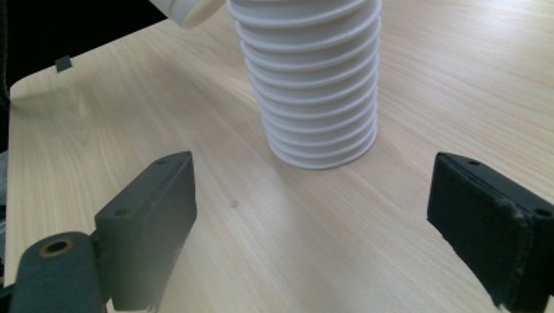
The image puts the surface at (496,69) at a depth of 10.7 inches.
The distance from the camera to the surface at (209,303) is 7.0 inches.
The camera depth at the surface at (545,41) is 11.3 inches.
From the viewpoint, the surface at (215,38) is farther than the surface at (57,173) by approximately 5.6 inches.
Comparing how far the surface at (518,32) and the surface at (197,61) are from the camera, the farther is the surface at (197,61).
Taking depth into account, the surface at (57,173) and the surface at (496,69) are 15.7 inches apart.
